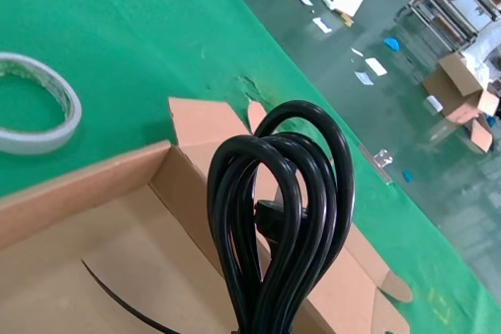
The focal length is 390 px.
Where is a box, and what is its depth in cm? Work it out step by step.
Position in the image: (453, 84)
Opposite edges: (437, 68), (478, 114)
Apparent span = √((478 - 437)² + (114 - 68)²) = 62 px
Physical span ≈ 63.0 cm
Depth = focal length × physical span / apparent span = 390 × 63.0 / 62 = 396.3 cm
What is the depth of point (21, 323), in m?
0.225
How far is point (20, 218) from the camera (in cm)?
22.8
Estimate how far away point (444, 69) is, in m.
3.845
